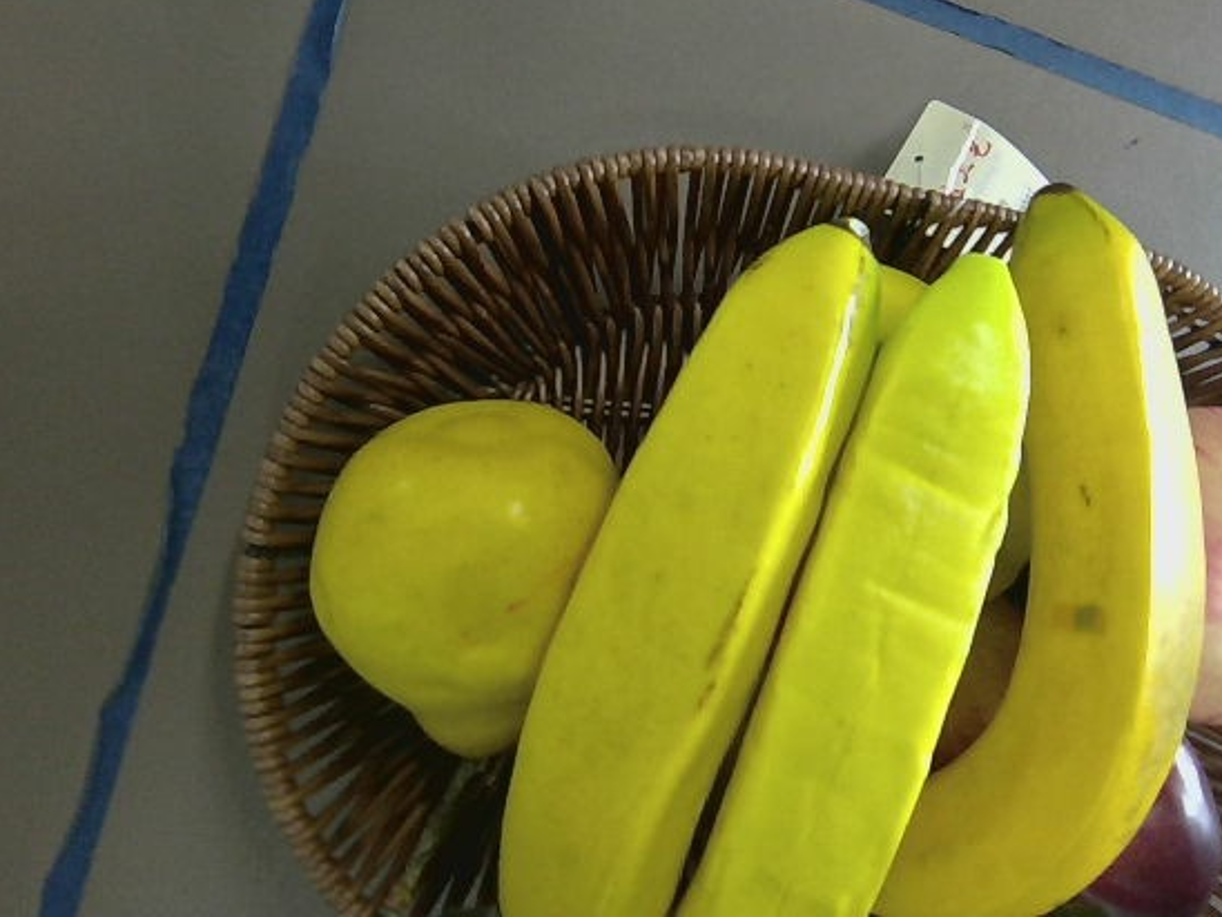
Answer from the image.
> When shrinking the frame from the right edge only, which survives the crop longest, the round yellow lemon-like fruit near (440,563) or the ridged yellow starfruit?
The round yellow lemon-like fruit.
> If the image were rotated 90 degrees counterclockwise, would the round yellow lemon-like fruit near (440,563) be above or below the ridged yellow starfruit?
Below.
